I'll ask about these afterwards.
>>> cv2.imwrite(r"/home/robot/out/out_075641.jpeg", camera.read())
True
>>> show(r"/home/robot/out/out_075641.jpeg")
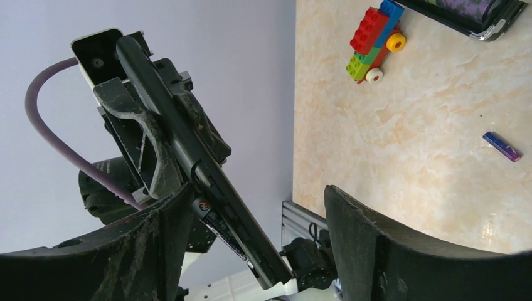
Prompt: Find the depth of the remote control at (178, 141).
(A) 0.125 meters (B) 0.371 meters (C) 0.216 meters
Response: (A)

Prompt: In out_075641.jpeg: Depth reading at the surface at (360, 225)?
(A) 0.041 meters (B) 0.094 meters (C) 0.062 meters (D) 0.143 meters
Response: (B)

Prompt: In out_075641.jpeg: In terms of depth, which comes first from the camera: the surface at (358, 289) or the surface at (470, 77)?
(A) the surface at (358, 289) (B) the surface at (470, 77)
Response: (A)

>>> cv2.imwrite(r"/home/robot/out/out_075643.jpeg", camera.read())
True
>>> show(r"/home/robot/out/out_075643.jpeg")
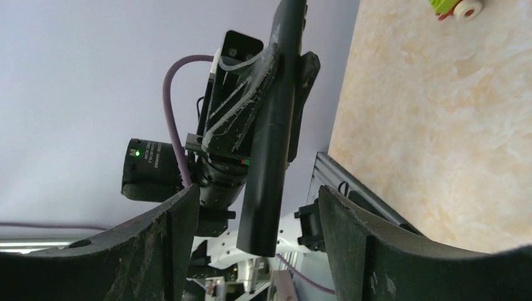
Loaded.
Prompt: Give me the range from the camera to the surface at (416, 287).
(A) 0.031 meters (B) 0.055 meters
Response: (B)

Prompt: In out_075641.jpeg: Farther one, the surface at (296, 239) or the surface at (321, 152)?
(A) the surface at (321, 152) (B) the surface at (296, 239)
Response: (A)

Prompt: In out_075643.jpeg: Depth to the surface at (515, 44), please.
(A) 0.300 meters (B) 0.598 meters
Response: (A)

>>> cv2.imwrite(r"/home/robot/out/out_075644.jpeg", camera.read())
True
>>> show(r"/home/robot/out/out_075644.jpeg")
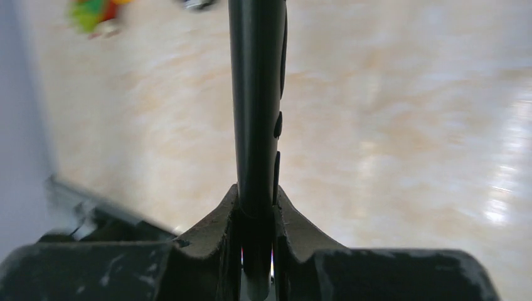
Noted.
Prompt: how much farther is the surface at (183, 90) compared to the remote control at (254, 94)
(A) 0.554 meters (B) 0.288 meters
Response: (B)

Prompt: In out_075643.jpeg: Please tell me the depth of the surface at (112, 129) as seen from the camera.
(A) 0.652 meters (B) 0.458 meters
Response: (A)

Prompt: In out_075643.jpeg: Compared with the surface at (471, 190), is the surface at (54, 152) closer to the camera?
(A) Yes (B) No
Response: (B)

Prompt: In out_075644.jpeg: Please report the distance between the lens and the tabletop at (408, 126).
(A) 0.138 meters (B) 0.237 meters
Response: (B)

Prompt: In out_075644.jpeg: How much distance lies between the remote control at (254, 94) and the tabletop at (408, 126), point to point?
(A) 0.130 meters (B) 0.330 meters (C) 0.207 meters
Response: (C)

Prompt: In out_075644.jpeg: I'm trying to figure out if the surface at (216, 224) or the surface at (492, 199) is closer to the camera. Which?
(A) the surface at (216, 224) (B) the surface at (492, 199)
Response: (A)

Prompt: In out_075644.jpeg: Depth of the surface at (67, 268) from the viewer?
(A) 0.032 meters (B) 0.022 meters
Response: (A)

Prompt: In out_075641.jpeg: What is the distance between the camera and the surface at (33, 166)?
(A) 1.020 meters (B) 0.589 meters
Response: (B)

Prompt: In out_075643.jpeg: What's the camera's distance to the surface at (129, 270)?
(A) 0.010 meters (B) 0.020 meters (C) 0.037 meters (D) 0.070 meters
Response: (D)

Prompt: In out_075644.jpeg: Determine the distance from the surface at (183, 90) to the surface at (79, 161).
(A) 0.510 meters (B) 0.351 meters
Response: (B)

